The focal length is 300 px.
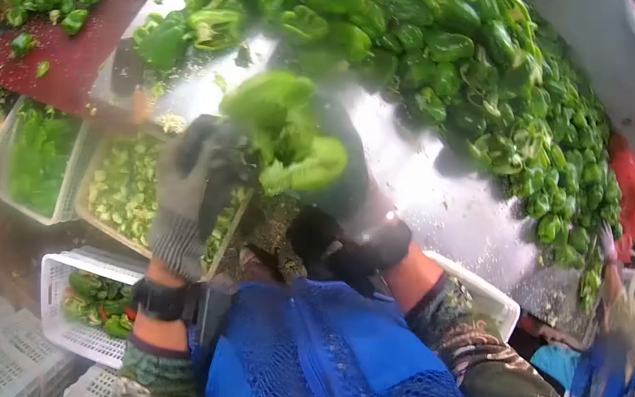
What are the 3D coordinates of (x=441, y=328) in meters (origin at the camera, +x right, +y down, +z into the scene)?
(0.135, 0.130, 0.272)

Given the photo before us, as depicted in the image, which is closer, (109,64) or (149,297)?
(149,297)

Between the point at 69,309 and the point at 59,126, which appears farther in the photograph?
the point at 69,309

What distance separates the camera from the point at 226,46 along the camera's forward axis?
0.598 meters

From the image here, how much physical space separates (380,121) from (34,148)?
1.086 meters

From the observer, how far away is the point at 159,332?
0.229 metres

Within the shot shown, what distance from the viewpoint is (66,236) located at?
3.069ft

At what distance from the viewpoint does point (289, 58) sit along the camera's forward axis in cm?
63.8

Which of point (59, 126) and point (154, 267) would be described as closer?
point (154, 267)

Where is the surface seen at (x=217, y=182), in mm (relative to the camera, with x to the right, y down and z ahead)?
(-80, -13, 228)

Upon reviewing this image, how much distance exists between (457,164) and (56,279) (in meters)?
1.420

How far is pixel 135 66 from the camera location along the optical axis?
0.531 metres

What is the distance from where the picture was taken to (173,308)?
233 millimetres

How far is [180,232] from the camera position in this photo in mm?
223

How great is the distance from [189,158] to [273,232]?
3.070 feet

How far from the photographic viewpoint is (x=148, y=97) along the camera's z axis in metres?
0.547

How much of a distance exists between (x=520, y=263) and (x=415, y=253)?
796mm

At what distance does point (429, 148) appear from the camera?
2.387 ft

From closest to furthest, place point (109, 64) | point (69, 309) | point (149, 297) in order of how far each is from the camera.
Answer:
point (149, 297)
point (109, 64)
point (69, 309)

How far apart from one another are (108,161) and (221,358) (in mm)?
861

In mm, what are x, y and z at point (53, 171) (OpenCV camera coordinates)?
(-859, -105, 691)

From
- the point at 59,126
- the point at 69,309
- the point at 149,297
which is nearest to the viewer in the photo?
the point at 149,297

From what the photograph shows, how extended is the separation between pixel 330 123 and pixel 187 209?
0.145 meters
